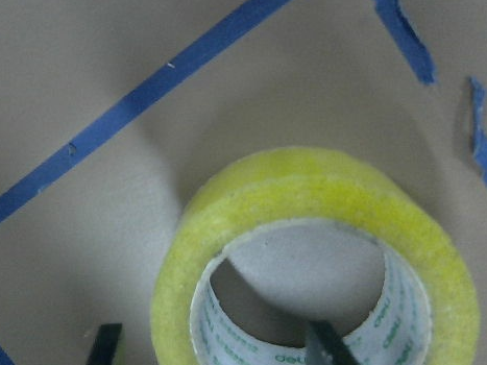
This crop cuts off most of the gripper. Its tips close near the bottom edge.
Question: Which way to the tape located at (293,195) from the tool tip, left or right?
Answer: right

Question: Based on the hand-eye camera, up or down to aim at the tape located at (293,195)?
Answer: up

